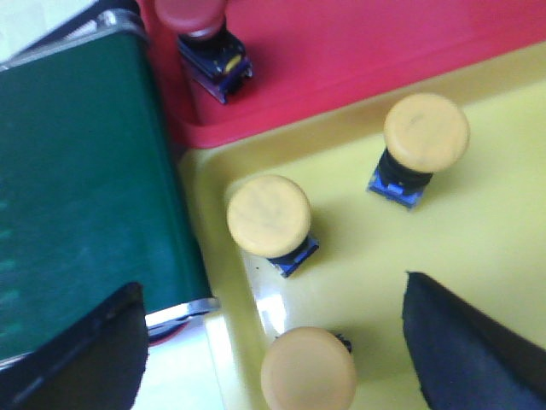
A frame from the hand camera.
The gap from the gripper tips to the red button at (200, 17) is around 0.162 m.
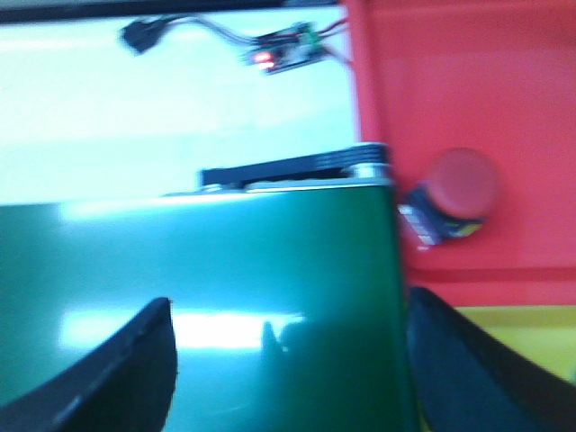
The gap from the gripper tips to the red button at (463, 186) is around 0.148 m.
